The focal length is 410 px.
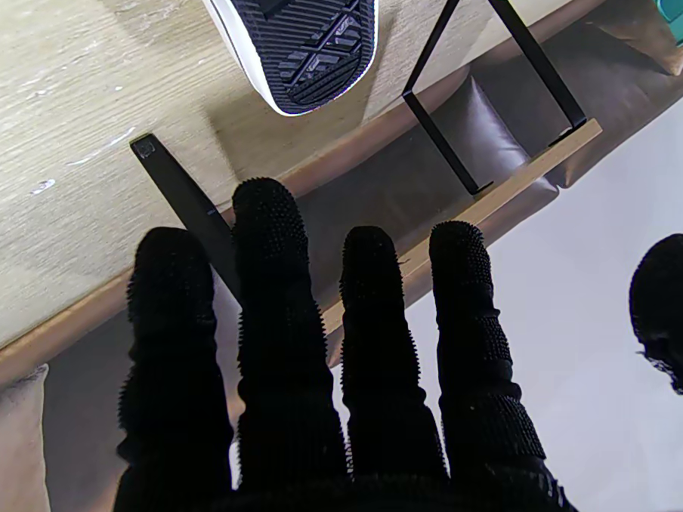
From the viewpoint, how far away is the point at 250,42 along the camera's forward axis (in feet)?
0.48

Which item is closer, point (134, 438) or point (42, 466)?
point (134, 438)

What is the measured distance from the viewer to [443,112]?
0.54 meters

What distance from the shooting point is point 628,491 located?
1.603 feet

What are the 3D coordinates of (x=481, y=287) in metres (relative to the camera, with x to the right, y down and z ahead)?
(0.041, 0.009, 0.118)

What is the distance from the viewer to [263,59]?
0.16m

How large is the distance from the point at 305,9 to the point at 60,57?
0.355 ft

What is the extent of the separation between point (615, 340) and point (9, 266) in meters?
0.64

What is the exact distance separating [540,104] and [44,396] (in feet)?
2.28

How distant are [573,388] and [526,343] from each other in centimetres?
8.2

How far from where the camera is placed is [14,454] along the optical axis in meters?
0.44

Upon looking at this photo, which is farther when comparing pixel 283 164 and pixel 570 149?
pixel 283 164

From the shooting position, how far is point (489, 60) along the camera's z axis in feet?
1.79

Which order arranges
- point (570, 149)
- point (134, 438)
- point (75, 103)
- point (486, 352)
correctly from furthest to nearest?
point (570, 149) → point (75, 103) → point (486, 352) → point (134, 438)

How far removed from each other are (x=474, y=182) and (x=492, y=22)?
179mm

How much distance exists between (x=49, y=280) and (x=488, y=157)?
0.50 metres

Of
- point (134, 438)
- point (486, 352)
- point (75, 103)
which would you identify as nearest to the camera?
point (134, 438)

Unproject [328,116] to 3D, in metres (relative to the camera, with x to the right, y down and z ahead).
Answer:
(-0.012, -0.140, 0.414)

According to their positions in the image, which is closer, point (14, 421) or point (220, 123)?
point (220, 123)

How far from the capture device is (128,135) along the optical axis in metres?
0.25

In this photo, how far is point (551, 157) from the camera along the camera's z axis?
0.31m

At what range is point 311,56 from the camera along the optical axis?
0.18 metres

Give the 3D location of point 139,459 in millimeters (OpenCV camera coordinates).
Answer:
(-40, 41, 85)
